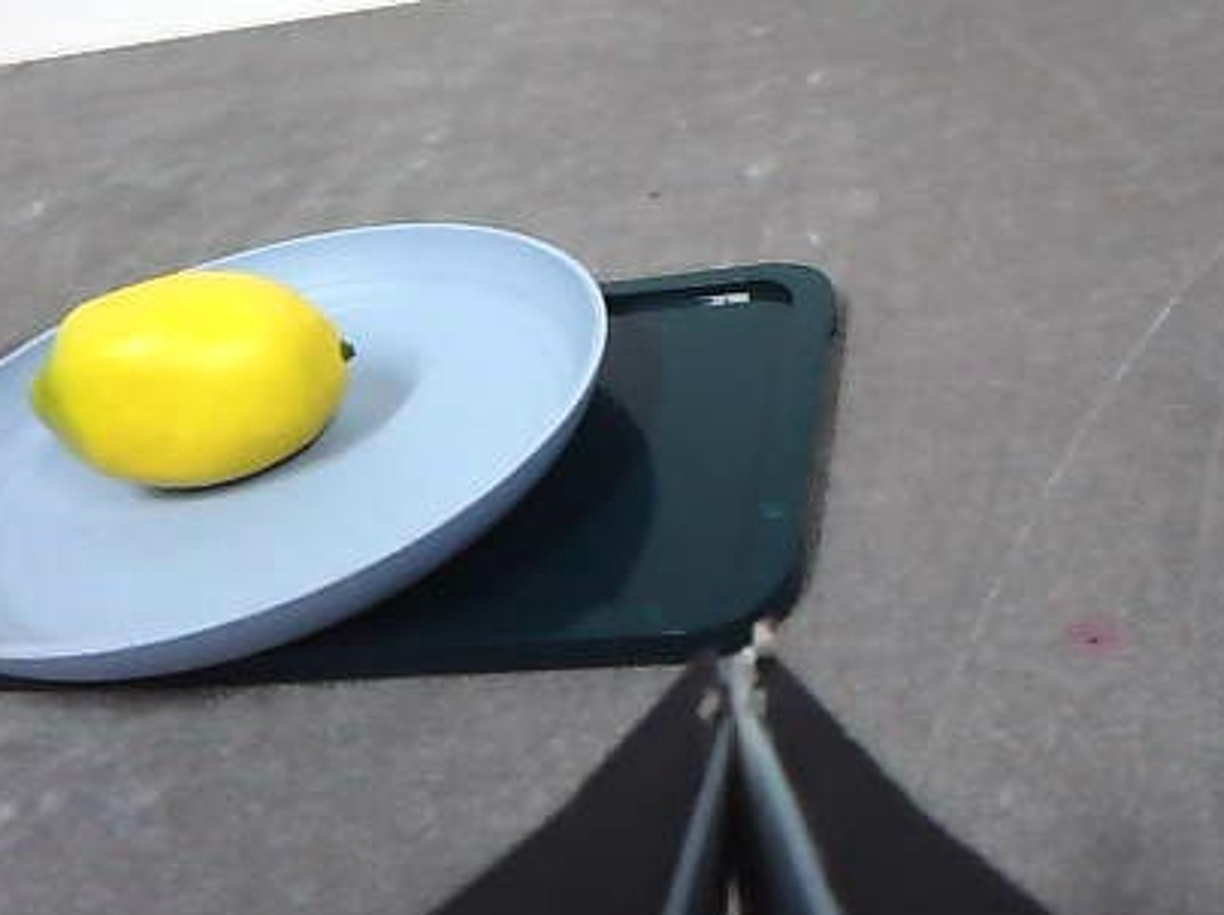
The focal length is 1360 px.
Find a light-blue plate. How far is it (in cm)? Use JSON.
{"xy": [469, 375], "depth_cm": 39.4}
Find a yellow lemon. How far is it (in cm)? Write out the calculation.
Pixel: (188, 378)
Edges: (190, 273), (190, 487)
Size in the image = 487 − 273 = 214 px
Actual size ≈ 5.7 cm
Depth = focal length × actual size ÷ size in the image = 1360 × 5.7 ÷ 214 = 36.2 cm
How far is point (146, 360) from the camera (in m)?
0.344
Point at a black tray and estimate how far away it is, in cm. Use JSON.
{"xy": [711, 460], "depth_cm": 35.4}
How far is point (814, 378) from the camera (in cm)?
37.3
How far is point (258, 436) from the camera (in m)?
0.357
